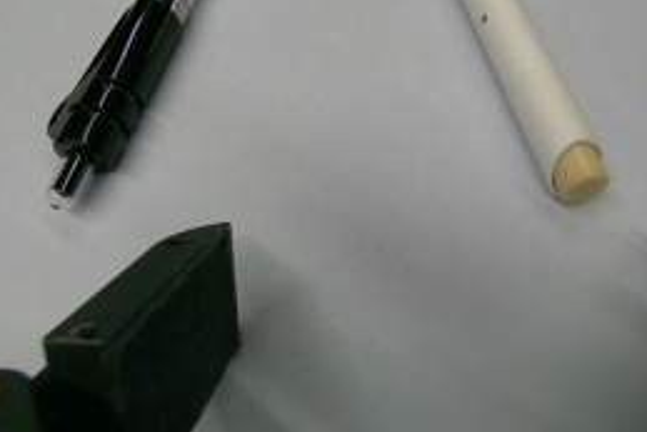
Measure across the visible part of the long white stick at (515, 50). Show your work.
Physical span ≈ 1.1 cm
Edge pixels: (491, 63), (538, 40)
Span in the image = sqrt((538 - 491)^2 + (63 - 40)^2) = 52 px
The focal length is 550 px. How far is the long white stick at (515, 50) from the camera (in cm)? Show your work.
Distance = focal length * physical span / span in the image = 550 * 1.1 / 52 = 11.6 cm
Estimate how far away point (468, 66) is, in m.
0.135
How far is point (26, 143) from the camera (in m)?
0.124
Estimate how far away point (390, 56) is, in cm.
13.6
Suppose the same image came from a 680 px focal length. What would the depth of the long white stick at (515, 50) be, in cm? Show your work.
Distance = focal length * physical span / span in the image = 680 * 1.1 / 52 = 14.4 cm
